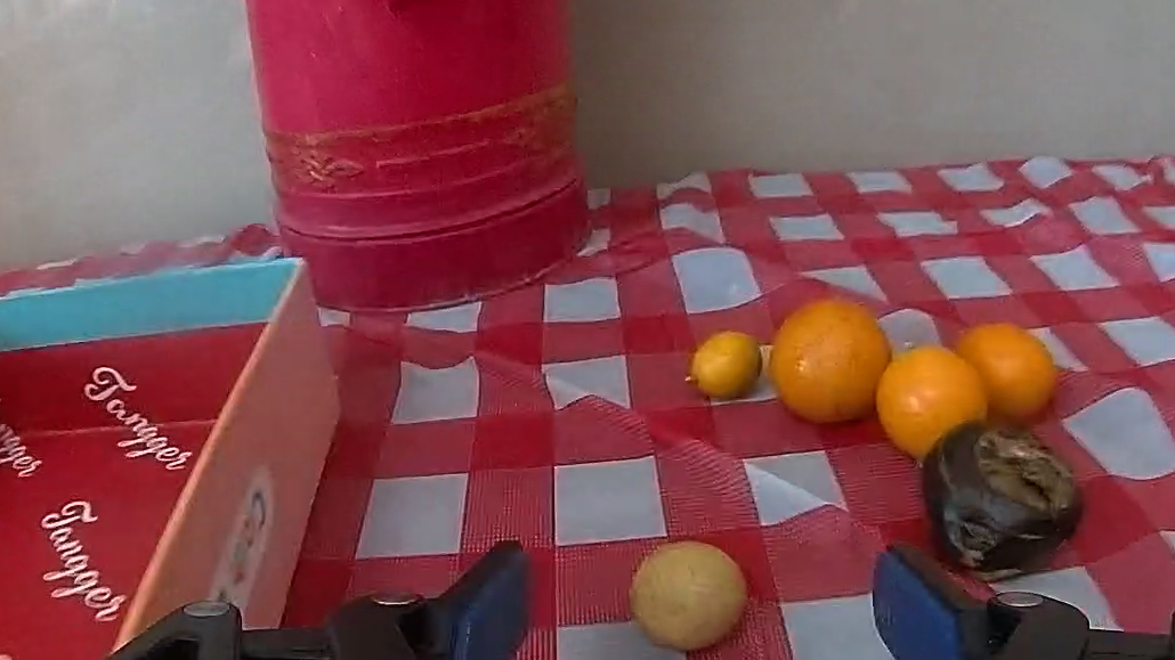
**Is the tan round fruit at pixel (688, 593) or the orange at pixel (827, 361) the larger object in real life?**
the orange

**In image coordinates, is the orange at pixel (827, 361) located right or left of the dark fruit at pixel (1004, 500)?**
left

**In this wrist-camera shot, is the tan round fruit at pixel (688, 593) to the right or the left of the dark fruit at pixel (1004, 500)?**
left

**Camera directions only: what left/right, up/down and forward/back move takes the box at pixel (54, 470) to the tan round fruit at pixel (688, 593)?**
22.3 centimeters to the right, 1.1 centimeters down, 5.5 centimeters back

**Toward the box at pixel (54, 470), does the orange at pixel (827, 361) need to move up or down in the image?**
down

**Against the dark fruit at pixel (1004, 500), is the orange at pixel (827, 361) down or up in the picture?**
up

